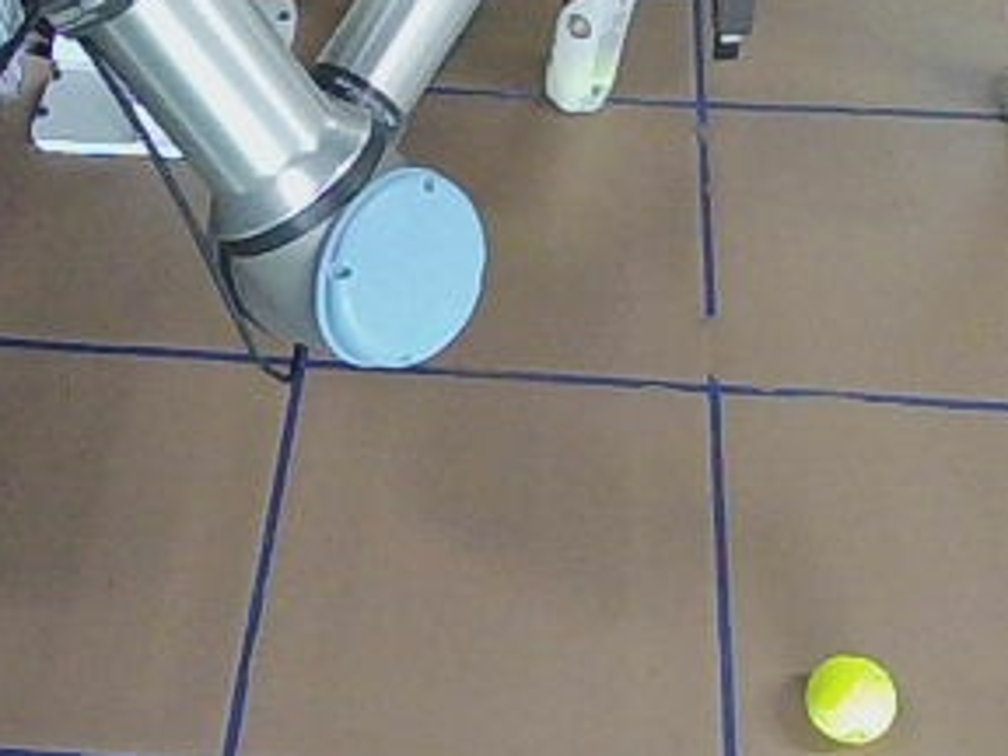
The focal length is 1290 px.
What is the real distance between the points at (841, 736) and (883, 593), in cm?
15.6
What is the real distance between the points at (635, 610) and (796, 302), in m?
0.39
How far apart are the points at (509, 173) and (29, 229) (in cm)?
51.1
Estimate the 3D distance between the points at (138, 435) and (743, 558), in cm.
56.4
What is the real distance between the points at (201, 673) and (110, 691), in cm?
7.4
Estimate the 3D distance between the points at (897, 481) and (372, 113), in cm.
60.7
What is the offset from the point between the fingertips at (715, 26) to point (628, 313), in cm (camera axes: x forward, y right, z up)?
17.9, -5.4, -23.4
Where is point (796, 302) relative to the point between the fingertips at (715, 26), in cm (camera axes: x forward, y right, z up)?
18.8, 11.7, -22.3
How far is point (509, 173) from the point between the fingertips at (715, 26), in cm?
34.6
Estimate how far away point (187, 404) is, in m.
1.23
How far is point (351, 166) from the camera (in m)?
0.72
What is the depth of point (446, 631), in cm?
109.3
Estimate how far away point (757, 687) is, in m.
1.06
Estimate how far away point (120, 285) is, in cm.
131.4
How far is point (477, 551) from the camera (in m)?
1.14
